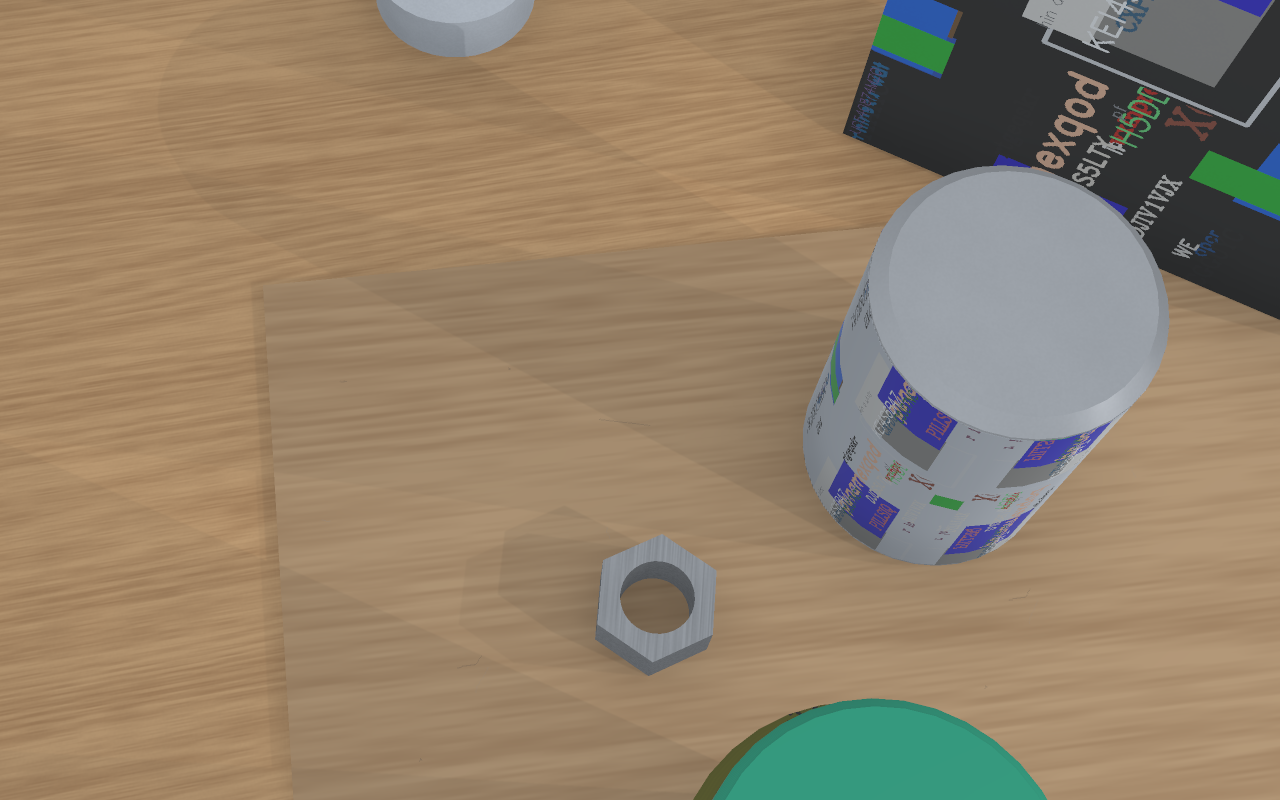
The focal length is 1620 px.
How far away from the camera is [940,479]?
1.356 feet

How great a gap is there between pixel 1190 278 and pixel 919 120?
101 millimetres

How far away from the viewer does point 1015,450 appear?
387 mm

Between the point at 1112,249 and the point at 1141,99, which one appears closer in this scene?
the point at 1112,249

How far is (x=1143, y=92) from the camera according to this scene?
0.45 m

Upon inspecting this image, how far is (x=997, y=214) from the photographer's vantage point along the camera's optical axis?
1.308 feet

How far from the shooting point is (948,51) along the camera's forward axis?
0.47 m

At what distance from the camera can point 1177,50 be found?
1.424ft

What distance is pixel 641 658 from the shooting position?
44.9 centimetres

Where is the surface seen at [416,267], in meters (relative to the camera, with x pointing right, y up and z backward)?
(-0.070, 0.041, -0.508)

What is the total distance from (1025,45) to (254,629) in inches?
10.78

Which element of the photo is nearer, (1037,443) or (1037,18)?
(1037,443)

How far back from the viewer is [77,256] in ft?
1.65

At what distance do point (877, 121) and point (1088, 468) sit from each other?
12.8cm

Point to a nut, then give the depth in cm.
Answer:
[670, 569], 46.0 cm

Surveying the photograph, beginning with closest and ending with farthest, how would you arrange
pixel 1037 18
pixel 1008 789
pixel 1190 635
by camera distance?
pixel 1008 789
pixel 1037 18
pixel 1190 635

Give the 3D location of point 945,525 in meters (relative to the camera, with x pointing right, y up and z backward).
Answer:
(0.083, -0.034, -0.441)

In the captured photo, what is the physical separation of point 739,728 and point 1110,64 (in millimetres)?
212
